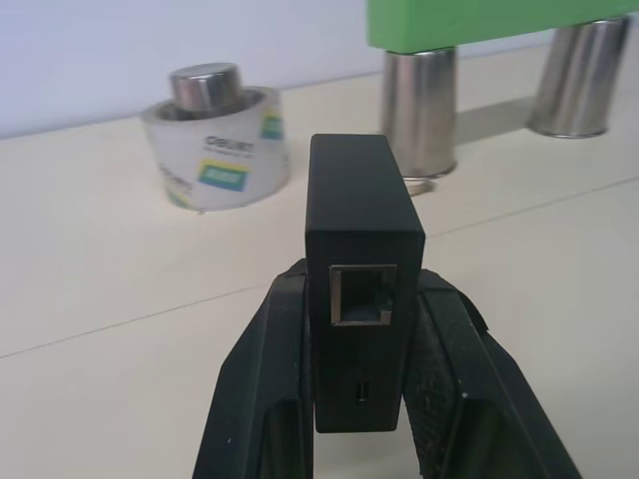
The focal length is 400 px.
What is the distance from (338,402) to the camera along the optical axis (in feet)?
0.272

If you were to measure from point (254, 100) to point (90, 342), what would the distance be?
186mm

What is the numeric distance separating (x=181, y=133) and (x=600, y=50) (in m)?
0.316

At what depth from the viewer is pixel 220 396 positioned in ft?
0.200

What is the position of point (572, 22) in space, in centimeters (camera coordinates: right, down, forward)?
(18.4, -16.0, 28.2)

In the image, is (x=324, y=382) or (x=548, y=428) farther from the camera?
(x=324, y=382)

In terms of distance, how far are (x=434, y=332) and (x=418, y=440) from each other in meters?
0.024

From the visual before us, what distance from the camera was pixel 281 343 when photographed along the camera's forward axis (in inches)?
2.53

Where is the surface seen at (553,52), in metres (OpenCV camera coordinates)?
(0.192, -0.155, 0.318)

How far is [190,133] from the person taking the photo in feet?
0.797

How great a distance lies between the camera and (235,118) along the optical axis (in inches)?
9.74

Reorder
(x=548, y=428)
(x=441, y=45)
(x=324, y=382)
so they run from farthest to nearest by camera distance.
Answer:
(x=441, y=45), (x=324, y=382), (x=548, y=428)

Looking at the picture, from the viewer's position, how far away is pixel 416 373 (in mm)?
74

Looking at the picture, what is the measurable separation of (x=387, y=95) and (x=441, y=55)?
43 millimetres

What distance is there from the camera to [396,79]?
0.264 m

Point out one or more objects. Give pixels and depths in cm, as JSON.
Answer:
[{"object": "small black box", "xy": [359, 235], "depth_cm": 6.6}]

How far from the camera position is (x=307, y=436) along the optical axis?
0.210 ft

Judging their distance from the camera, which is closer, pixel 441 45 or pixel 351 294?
pixel 351 294
